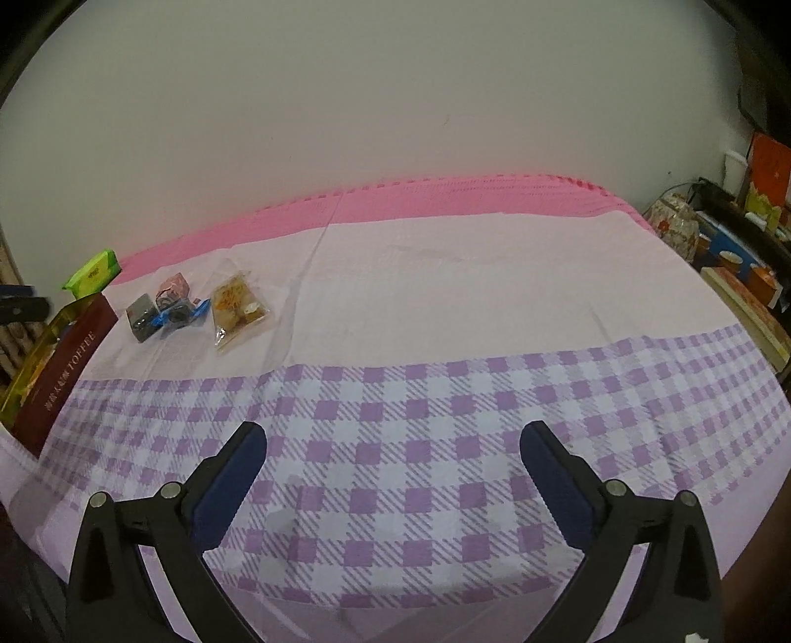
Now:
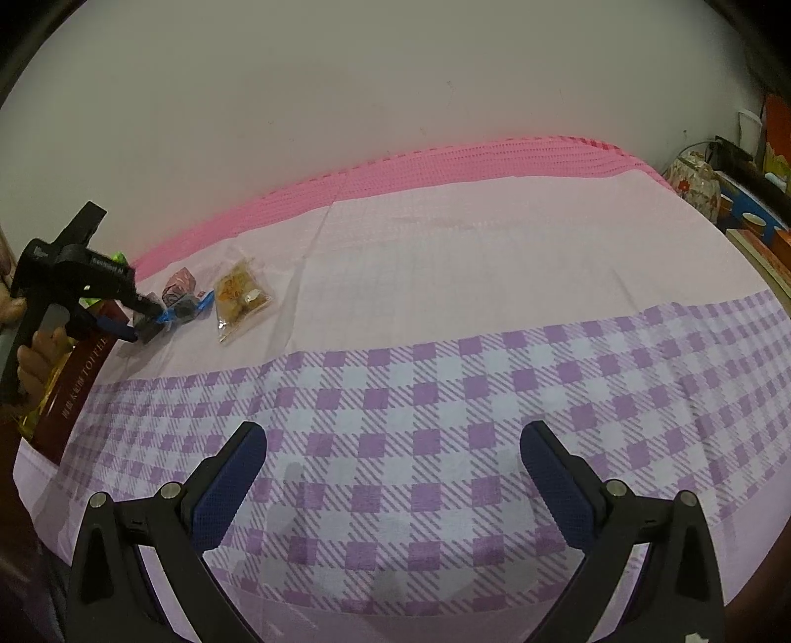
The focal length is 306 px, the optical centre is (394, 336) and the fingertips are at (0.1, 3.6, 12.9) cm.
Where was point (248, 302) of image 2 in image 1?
[247, 314]
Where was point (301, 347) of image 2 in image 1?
[300, 361]
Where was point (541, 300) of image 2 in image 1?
[522, 331]
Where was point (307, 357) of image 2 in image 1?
[306, 370]
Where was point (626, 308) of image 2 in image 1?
[599, 340]
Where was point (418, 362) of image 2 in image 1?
[410, 381]
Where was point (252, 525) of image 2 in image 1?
[251, 525]
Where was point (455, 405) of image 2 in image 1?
[443, 420]
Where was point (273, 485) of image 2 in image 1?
[274, 488]
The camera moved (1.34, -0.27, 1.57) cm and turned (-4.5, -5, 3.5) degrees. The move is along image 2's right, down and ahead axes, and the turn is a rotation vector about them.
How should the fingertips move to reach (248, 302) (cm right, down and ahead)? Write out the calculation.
In image 1: (247, 314)
Lens distortion: small
Corrected for the turn = (247, 314) rotated by (4.5, 5, -3.5) degrees = (276, 299)
Disparity in x = 276 − 248 = 28 px
Pixels from centre = 276 − 394 = -118 px
Depth = (focal length × move right − pixels from centre × move ahead) / disparity = (306 × 1.34 − (-118) × 1.57) / 28 = (410.04 − (-185.26)) / 28 = 595.3 / 28 = 21.3 cm
Right of the camera ≈ -11.2 cm
Down from the camera ≈ -2.5 cm
Offset = (right, down, depth) − fingertips = (-11.2, -2.5, 21.3) − (0.1, 3.6, 12.9) = (-11.3, -6.1, 8.4) cm
Between the fingers? no
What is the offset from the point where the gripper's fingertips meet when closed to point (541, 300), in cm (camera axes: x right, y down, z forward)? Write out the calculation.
In image 1: (522, 331)
Lens distortion: too large to triangulate
Depth ≈ 17.5 cm
Right of the camera ≈ 9.2 cm
Down from the camera ≈ -2.2 cm
Offset = (right, down, depth) − fingertips = (9.2, -2.2, 17.5) − (0.1, 3.6, 12.9) = (9.1, -5.8, 4.6) cm
Between the fingers? no
